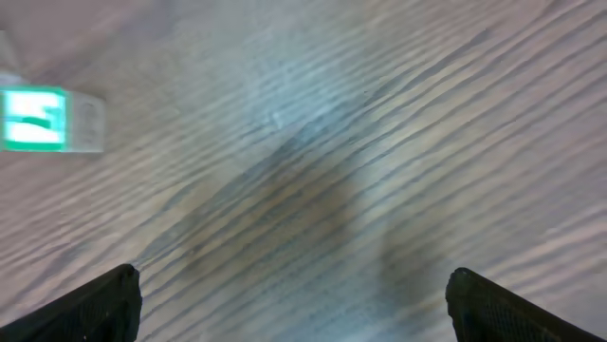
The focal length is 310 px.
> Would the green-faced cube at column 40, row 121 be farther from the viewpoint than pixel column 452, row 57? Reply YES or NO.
NO
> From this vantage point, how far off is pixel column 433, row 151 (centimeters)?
approx. 17 cm
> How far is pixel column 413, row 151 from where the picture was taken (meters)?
approx. 0.17 m
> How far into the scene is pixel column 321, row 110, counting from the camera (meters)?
approx. 0.17 m
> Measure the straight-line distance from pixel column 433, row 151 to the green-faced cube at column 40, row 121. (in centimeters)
approx. 20 cm
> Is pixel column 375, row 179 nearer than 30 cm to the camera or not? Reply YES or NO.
YES
